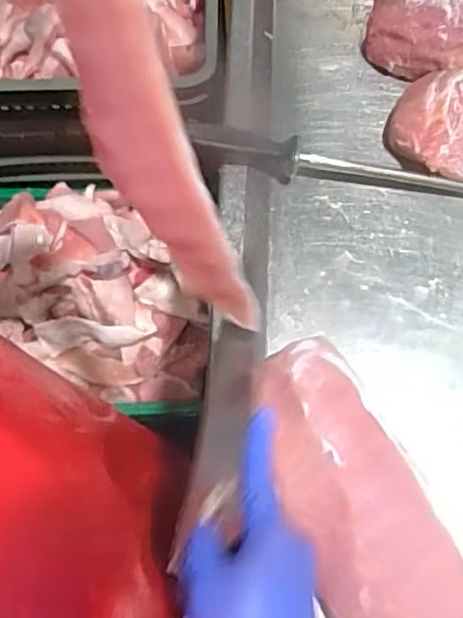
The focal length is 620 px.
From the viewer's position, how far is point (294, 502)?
507 millimetres

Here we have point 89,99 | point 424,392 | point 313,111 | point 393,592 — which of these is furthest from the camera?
point 313,111

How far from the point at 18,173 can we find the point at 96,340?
0.297 metres

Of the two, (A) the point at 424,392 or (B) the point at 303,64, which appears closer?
(A) the point at 424,392

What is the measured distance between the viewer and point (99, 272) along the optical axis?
3.199ft

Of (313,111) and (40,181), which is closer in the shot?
(313,111)

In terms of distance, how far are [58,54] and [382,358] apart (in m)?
0.642

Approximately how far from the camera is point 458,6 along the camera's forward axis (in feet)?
2.090

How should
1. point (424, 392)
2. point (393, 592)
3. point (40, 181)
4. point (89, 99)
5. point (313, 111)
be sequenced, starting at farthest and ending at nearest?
point (40, 181) > point (313, 111) > point (424, 392) > point (393, 592) > point (89, 99)

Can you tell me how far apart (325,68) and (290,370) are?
386 mm

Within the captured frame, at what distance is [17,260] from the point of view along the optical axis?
0.980 m

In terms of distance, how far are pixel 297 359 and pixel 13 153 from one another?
0.657 metres

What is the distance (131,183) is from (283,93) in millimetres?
372

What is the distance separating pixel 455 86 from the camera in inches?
24.21

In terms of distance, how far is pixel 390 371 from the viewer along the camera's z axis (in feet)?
1.924

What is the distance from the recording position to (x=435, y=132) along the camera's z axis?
24.13 inches

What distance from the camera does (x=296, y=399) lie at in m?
0.506

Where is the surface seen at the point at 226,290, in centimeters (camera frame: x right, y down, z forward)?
(-0.3, -1.4, 43.8)

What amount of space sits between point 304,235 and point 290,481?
0.796 ft

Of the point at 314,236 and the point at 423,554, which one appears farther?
the point at 314,236

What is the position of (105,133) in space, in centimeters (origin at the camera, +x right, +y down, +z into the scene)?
(-7.1, -10.1, 34.9)

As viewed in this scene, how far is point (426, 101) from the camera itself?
62.2 centimetres

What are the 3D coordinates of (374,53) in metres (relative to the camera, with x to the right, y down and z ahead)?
(0.167, -0.300, 0.678)
